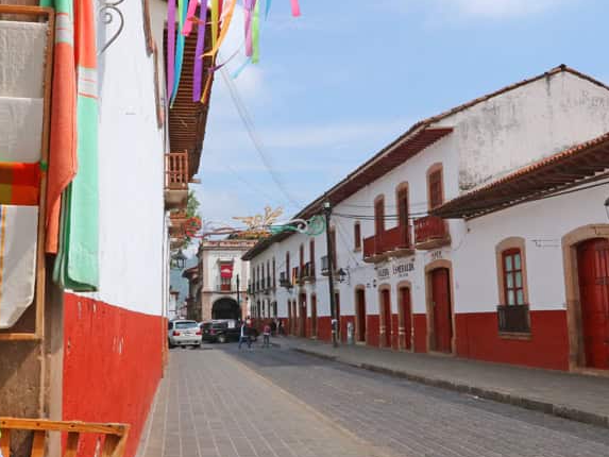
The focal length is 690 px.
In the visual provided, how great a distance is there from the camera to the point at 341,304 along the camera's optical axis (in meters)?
30.6

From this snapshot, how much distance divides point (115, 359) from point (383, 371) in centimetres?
1284

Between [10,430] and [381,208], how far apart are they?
22789mm

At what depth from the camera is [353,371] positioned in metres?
17.3

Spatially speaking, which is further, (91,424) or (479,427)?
(479,427)

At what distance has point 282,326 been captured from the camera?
42.2 m

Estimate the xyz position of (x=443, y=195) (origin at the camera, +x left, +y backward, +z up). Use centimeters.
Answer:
(-377, -1969, 93)

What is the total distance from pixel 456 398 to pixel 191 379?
5.33 meters

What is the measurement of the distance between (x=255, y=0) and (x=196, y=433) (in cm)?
539

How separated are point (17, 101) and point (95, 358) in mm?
1688

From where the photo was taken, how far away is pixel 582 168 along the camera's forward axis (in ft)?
43.5

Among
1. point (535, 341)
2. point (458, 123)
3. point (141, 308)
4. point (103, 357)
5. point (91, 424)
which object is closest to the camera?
point (91, 424)

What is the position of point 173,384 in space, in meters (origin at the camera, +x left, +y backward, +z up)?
(2.55, -13.30, -3.01)

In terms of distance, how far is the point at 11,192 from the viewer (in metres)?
2.35

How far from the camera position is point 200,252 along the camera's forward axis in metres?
53.8

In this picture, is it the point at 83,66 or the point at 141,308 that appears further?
the point at 141,308

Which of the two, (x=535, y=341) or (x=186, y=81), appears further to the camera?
(x=535, y=341)

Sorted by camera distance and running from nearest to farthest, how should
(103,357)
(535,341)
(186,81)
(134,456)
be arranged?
(103,357) < (134,456) < (186,81) < (535,341)

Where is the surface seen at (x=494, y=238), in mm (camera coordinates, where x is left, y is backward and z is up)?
(-4478, -17212, -233)

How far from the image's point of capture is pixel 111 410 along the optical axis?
437 cm

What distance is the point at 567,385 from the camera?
1215 centimetres

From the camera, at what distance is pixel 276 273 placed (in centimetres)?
4283

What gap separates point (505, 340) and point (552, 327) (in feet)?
6.37
